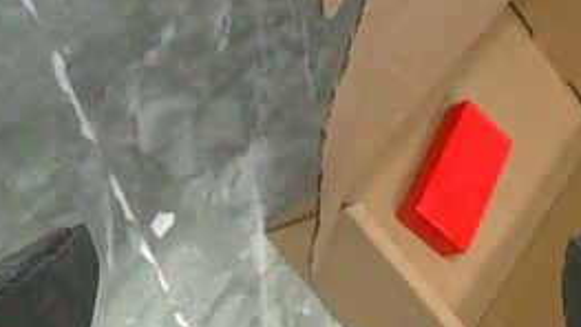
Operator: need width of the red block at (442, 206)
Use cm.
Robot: 3.1
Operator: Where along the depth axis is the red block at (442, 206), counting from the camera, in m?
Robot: 0.328
